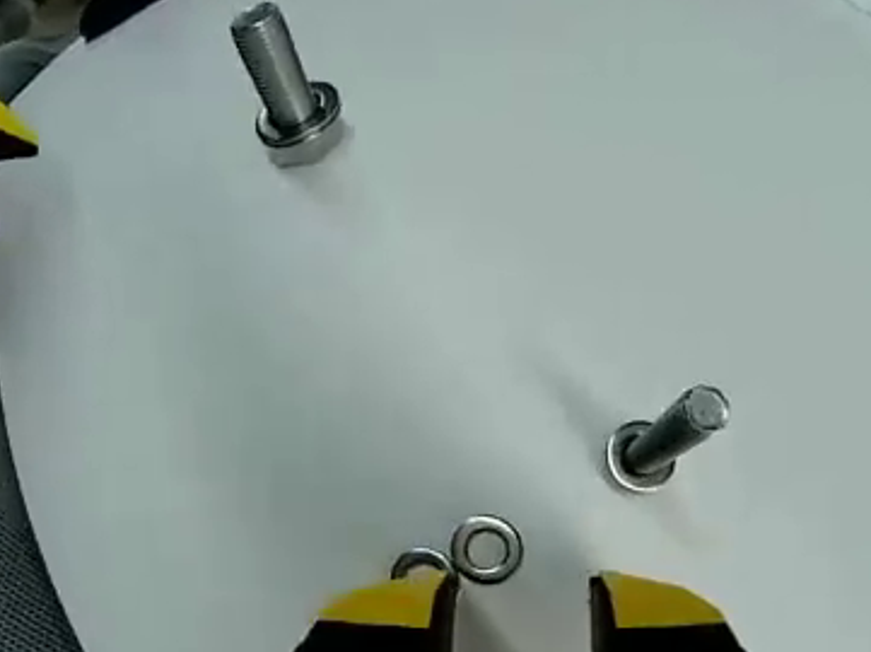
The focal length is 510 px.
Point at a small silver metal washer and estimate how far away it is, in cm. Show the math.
Pixel: (476, 527)
Opposite edges: (452, 549), (522, 549)
Size in pixels = 522 - 452 = 70 px
Actual size ≈ 2.0 cm
Distance = focal length × actual size / size in pixels = 510 × 2.0 / 70 = 14.6 cm
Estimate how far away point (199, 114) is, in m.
0.21
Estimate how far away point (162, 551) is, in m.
0.14
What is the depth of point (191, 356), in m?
0.16
